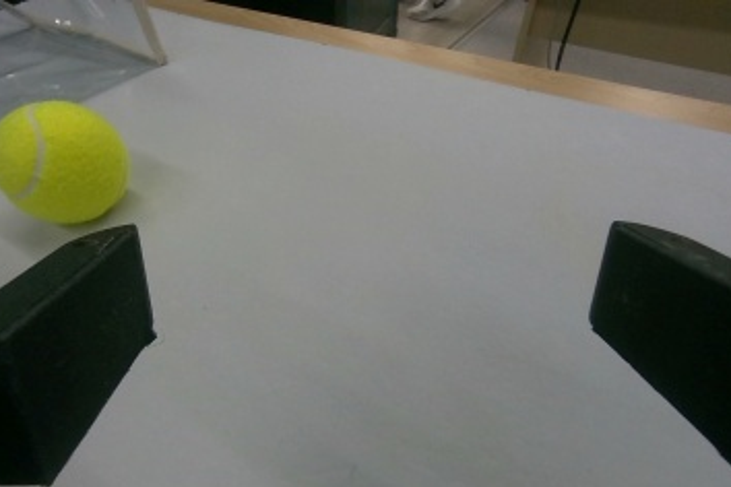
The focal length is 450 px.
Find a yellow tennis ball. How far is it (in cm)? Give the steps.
Pixel: (56, 149)
Opposite edges: (57, 102), (57, 221)
Apparent size = 221 - 102 = 119 px
True size ≈ 6.3 cm
Depth = focal length × true size / apparent size = 450 × 6.3 / 119 = 23.8 cm
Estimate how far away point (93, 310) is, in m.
0.07
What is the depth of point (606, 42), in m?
1.20
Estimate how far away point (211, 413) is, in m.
0.18
